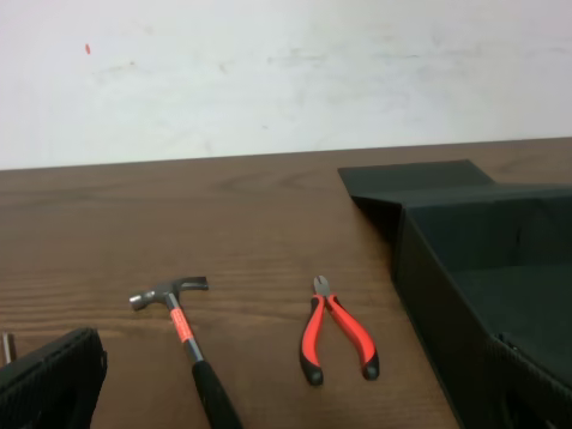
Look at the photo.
Question: Would the black handle at <217, 406> be close enough for the gripper if its fingertips can move just 30 cm?
Answer: yes

Question: The gripper should back off from the hammer at <164, 292>; which way should it move sideways?
Answer: right

Question: As the frame is displayed, does the hammer at <164, 292> sit down or up from the black handle at <217, 406>?
Answer: up

Question: Will the fingertips stop short of the hammer at <164, 292> if the gripper is pushed forward 9 cm?
Answer: yes

